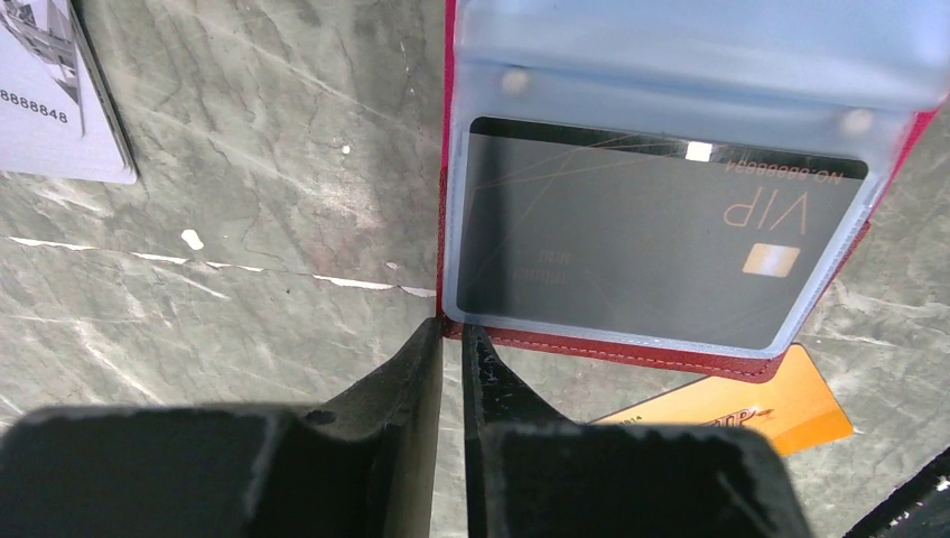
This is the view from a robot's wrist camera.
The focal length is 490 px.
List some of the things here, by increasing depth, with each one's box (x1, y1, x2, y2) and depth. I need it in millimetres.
gray VIP card: [455, 118, 867, 350], 115 mm
white card: [0, 0, 83, 143], 116 mm
red card holder: [437, 0, 935, 383], 143 mm
orange card: [592, 344, 854, 455], 162 mm

